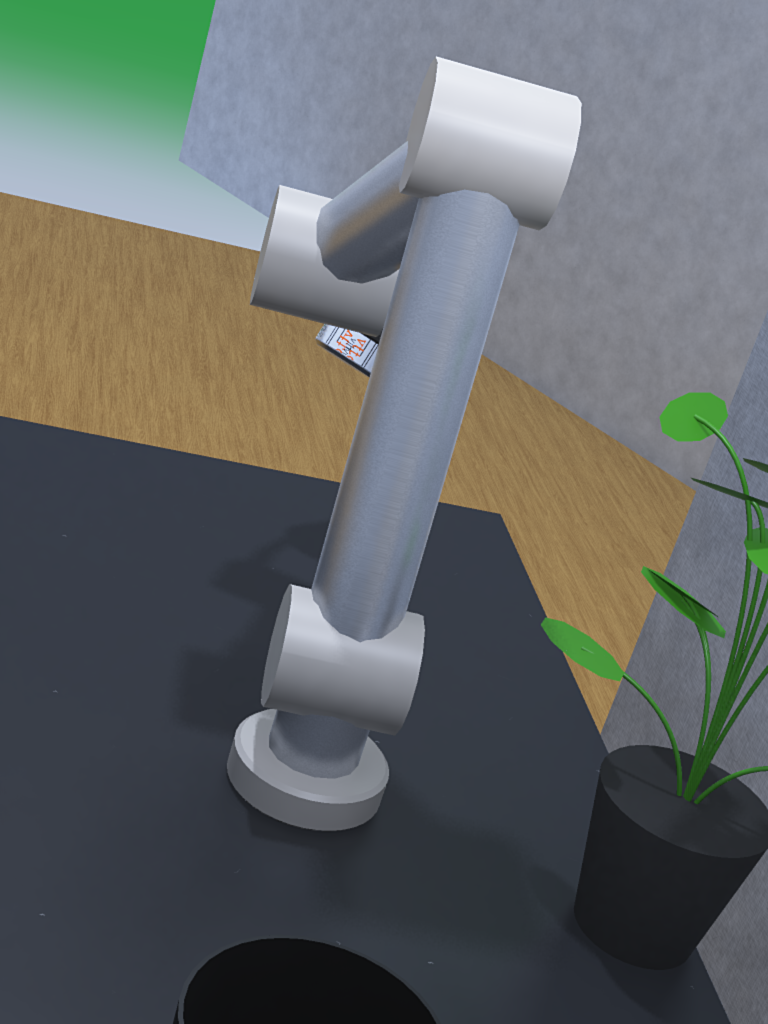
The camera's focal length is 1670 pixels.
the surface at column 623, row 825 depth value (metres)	1.26
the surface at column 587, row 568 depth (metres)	3.87
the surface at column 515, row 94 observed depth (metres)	1.21
